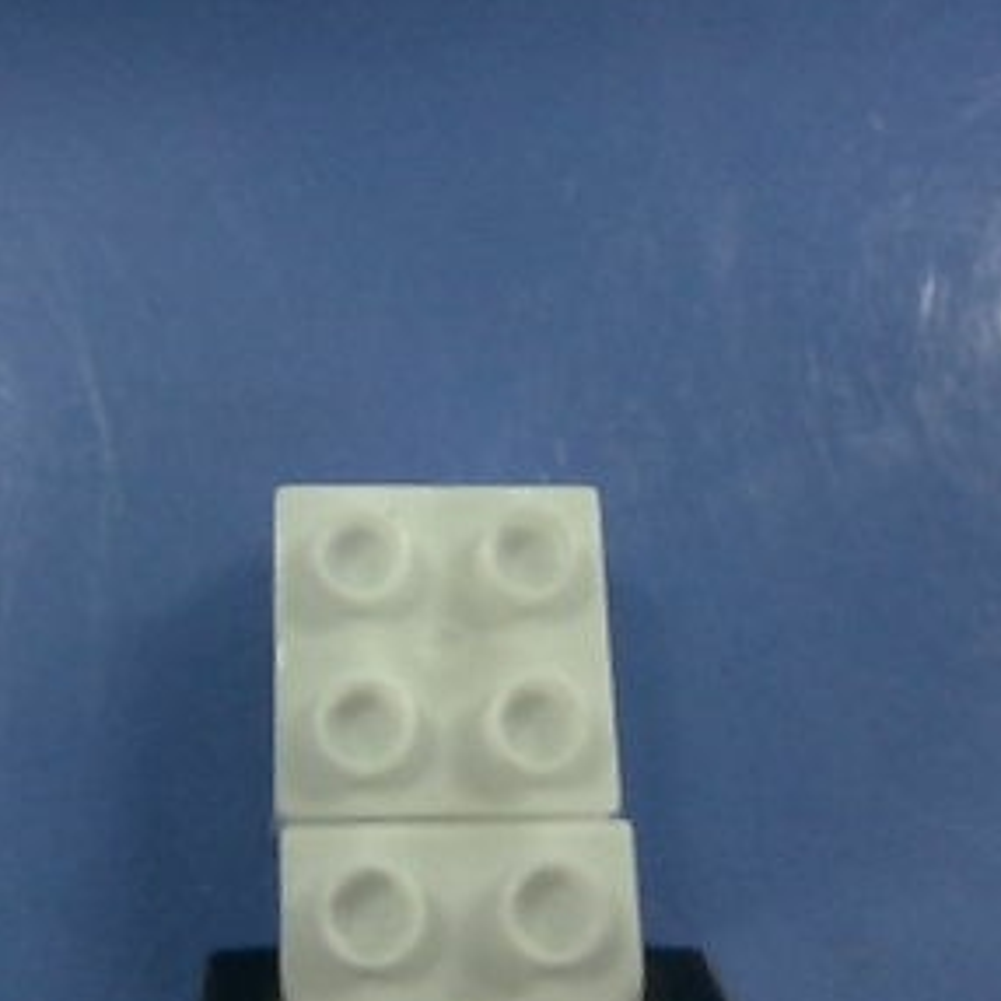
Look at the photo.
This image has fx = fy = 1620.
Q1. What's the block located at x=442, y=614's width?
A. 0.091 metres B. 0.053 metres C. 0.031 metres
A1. C

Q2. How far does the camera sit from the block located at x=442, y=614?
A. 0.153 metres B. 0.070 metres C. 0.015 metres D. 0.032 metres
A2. A

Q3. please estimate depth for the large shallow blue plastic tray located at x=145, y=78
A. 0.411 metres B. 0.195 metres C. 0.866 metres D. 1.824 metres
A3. B

